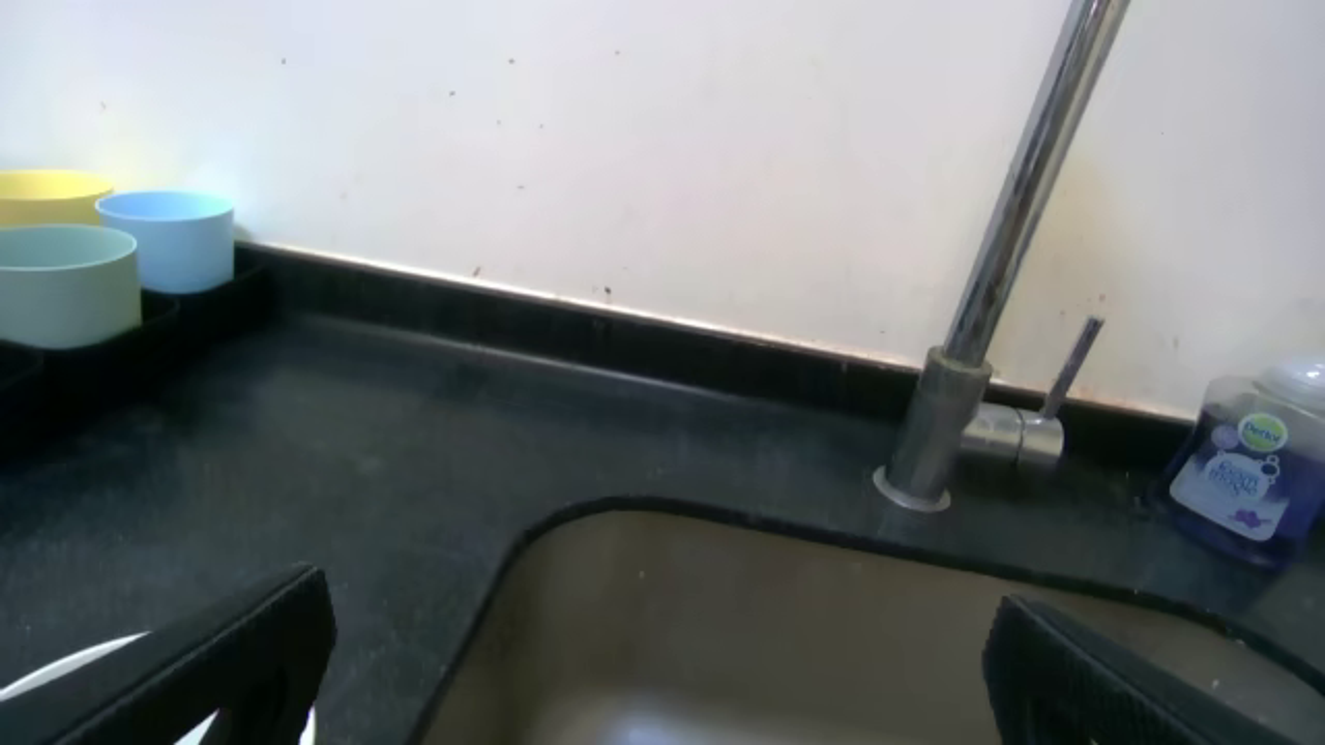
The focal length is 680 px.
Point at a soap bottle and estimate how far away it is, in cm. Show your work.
Location: (1245, 477)
Endpoints: (1218, 547), (1301, 360)
Span in the image = sqrt((1301 - 1218)**2 + (547 - 360)**2) = 205 px
Real span ~ 12.6 cm
Depth = focal length * real span / span in the image = 680 * 12.6 / 205 = 41.8 cm
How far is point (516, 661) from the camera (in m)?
0.316
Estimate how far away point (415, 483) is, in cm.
36.4
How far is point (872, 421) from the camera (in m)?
0.498
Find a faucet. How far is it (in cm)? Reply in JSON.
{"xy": [949, 425], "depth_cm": 39.3}
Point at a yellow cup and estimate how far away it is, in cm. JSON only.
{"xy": [48, 197], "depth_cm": 42.9}
